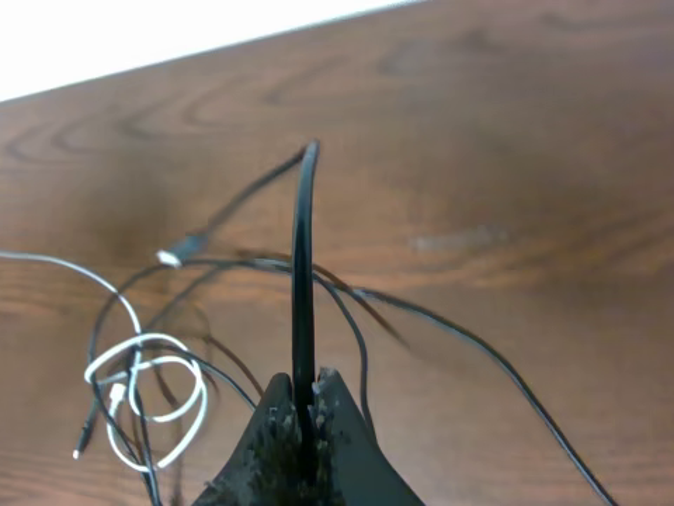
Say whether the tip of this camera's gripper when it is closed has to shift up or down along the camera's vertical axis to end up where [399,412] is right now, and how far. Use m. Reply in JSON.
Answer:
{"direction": "down", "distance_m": 0.093}

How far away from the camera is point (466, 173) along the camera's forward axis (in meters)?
0.438

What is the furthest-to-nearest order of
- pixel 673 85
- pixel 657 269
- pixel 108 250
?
pixel 108 250
pixel 673 85
pixel 657 269

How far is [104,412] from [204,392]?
108 millimetres

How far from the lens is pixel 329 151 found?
482mm

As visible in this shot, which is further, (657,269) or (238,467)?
(657,269)

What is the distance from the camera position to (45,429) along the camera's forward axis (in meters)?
0.430

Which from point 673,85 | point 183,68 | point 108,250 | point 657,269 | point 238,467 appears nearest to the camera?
point 238,467

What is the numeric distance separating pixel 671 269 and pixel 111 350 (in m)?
0.498

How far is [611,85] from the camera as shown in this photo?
44.0 cm

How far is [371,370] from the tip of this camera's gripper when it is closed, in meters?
0.304

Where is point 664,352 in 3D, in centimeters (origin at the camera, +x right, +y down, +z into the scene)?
(23.6, 7.2, 35.2)

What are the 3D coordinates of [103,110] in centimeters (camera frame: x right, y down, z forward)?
(-31.7, -19.3, 58.7)

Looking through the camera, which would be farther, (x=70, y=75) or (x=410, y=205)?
(x=70, y=75)

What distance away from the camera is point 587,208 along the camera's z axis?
1.322ft

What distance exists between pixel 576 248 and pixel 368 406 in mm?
215

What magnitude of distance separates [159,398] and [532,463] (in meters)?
0.319

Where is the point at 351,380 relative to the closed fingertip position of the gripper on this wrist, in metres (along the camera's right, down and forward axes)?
(0.021, 0.073, 0.295)

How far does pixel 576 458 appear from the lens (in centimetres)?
33.6

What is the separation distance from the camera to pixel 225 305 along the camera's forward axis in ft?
1.442

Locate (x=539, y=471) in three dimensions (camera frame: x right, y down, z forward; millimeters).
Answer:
(144, 156, 339)

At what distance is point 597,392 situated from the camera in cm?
35.1

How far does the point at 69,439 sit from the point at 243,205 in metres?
0.289

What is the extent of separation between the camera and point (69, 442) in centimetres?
42.0

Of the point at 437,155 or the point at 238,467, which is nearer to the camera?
the point at 238,467

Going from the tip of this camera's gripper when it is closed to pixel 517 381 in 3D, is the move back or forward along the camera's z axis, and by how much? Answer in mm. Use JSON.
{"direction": "forward", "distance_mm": 268}

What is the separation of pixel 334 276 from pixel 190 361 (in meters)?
0.161
